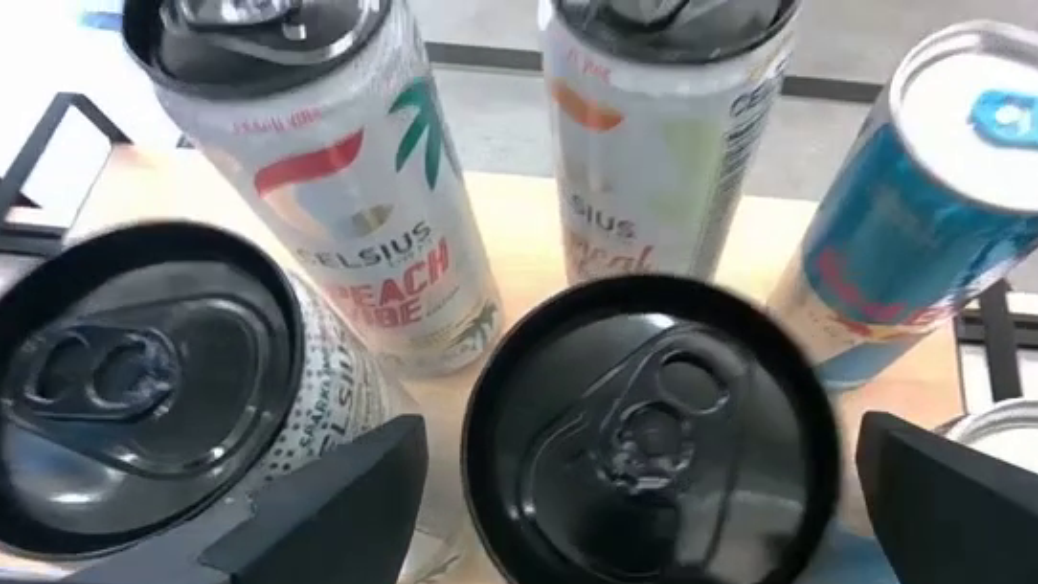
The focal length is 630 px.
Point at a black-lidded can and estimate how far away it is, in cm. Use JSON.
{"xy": [650, 445], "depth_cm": 8.8}
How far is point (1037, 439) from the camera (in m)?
0.11
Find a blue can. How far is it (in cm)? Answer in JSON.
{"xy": [970, 173], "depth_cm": 13.3}
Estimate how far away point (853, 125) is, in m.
1.54
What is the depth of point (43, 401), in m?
0.09
